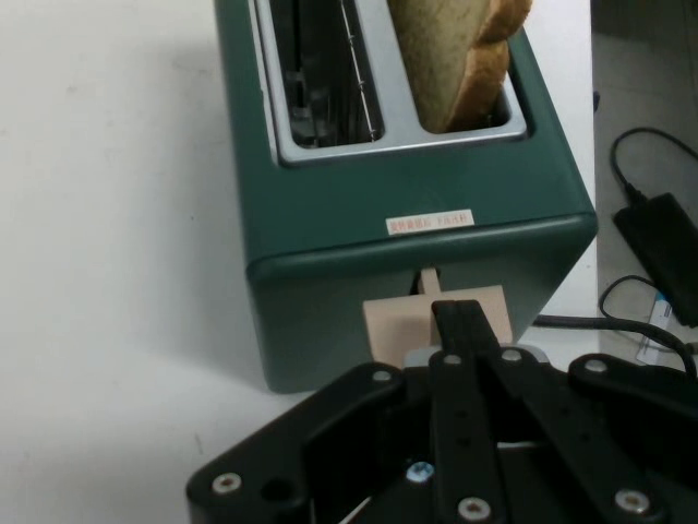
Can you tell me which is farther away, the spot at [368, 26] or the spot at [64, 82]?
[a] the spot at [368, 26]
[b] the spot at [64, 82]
[b] the spot at [64, 82]

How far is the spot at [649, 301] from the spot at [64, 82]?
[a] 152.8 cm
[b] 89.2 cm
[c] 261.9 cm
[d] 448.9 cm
[b] 89.2 cm

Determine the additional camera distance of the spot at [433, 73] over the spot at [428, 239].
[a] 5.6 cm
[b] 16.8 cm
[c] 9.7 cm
[a] 5.6 cm

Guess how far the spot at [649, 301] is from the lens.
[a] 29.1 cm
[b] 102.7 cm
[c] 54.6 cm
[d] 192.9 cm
[b] 102.7 cm

